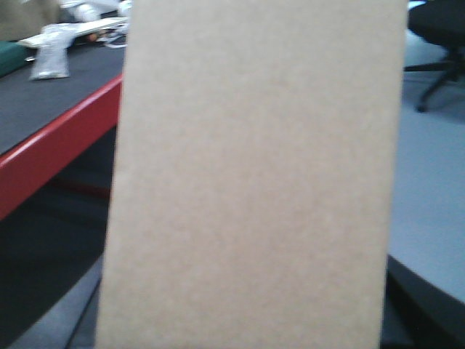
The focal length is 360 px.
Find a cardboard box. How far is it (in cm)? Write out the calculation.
Location: (255, 174)
Edges: (114, 162), (392, 186)
Size in the image = √((392 − 114)² + (186 − 162)²) = 279 px
Real size ≈ 5.5 cm
Distance = focal length × real size ÷ size in the image = 360 × 5.5 ÷ 279 = 7.1 cm
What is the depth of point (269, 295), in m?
0.069
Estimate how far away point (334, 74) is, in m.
0.071
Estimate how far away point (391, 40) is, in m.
0.072
